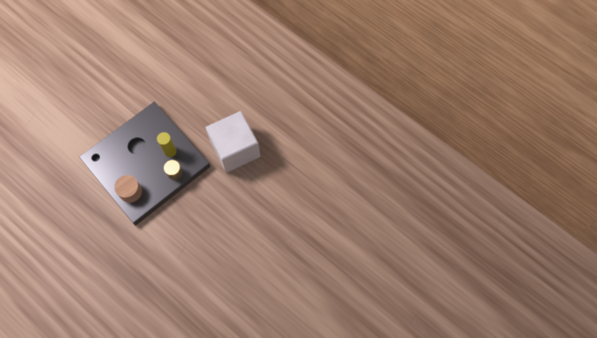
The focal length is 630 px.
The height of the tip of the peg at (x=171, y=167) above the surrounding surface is 15 mm.
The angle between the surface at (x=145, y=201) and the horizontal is 0°.
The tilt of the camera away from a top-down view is 20°.
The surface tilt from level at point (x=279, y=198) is 0°.
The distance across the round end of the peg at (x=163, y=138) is 12 mm.
